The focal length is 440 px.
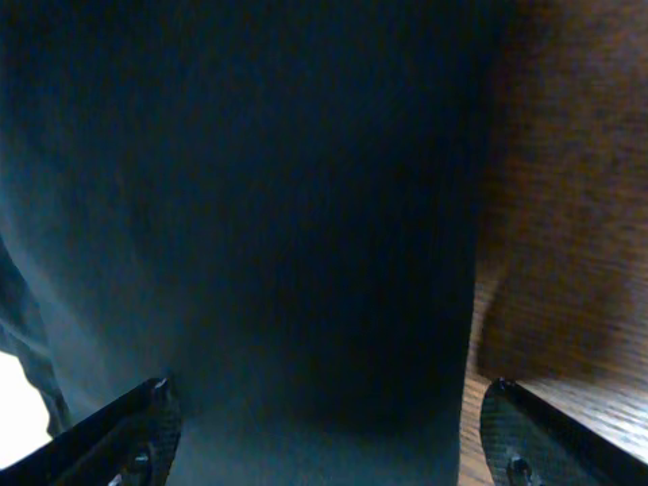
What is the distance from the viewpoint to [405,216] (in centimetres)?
9.6

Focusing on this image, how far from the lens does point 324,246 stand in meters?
0.10

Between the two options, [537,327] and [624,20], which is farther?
[537,327]

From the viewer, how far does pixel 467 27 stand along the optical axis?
0.08 metres

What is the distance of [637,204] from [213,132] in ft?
0.30

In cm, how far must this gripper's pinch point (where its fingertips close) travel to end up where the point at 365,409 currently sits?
2.5

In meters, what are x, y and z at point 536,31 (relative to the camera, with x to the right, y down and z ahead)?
(0.038, -0.038, 0.077)

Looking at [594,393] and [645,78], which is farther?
[594,393]

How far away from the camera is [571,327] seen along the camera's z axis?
0.296ft

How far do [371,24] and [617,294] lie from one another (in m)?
0.07

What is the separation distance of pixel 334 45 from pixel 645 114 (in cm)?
5.7

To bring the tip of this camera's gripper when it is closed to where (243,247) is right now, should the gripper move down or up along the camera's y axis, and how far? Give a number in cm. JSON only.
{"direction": "up", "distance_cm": 3.3}

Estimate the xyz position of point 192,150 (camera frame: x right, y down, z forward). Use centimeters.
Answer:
(-3.3, -2.3, 11.1)

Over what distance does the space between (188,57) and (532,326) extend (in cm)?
10.0

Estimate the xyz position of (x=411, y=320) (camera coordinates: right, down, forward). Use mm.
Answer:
(21, 18, 104)

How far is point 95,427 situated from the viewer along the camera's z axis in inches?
2.74

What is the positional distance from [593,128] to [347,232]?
5.2 cm

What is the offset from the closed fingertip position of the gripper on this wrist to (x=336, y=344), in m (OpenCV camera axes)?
(0.003, -0.009, 0.017)

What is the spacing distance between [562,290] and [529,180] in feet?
0.08

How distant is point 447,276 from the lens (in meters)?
0.10

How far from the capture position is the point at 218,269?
0.12 meters

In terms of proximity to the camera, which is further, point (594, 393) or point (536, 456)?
point (594, 393)

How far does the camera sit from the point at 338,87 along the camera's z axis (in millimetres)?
90

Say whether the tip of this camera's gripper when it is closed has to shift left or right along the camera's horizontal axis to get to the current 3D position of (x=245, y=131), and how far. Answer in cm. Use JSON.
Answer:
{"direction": "left", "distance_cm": 1.9}

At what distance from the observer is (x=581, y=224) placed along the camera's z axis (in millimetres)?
83
